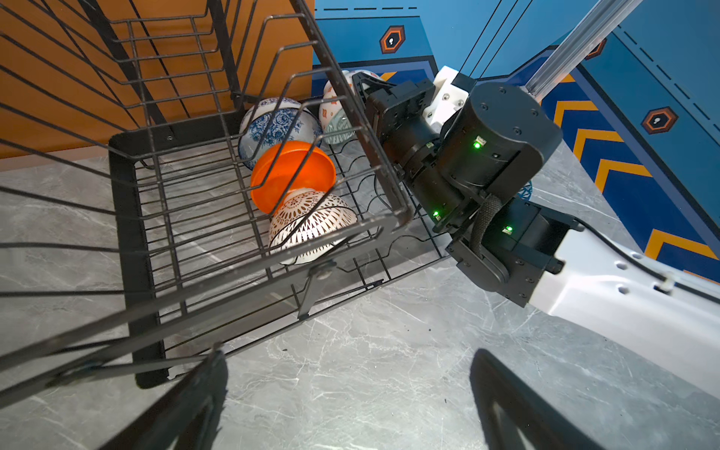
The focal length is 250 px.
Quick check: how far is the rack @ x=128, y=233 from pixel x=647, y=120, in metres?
~0.888 metres

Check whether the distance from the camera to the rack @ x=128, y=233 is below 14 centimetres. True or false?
false

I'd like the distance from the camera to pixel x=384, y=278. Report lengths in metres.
The camera is 0.376 metres from pixel x=384, y=278.

